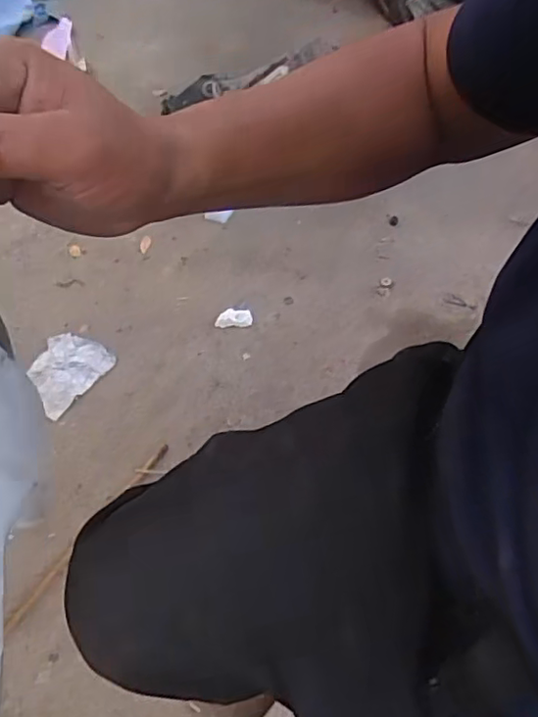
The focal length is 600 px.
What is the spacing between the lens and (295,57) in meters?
1.230

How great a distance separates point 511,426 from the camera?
0.323 metres

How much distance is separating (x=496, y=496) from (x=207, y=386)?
0.714m

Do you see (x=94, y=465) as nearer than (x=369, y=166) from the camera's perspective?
No

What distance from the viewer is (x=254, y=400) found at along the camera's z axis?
1.003 metres

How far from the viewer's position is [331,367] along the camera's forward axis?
3.341 feet

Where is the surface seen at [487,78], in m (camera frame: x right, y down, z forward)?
(0.135, -0.173, 0.368)

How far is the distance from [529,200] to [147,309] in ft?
2.569

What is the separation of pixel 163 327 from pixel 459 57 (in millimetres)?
815

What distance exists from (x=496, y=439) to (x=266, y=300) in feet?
2.788

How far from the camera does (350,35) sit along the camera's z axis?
1.630m

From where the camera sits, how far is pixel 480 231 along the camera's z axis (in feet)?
3.955

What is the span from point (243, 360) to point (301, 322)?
12.6 cm

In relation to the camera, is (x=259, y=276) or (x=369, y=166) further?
(x=259, y=276)

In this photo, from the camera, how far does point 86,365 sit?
3.465 feet

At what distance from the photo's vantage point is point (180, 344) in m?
1.084

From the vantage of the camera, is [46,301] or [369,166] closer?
[369,166]

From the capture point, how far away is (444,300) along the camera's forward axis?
1112 mm

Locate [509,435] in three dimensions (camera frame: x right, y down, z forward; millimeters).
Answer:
(126, 40, 328)

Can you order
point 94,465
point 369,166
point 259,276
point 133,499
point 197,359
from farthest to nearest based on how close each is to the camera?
point 259,276 → point 197,359 → point 94,465 → point 133,499 → point 369,166

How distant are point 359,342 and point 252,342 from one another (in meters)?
0.187

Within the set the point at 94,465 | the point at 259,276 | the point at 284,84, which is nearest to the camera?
the point at 284,84

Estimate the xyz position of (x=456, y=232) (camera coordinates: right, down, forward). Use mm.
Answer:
(372, -252, 1205)
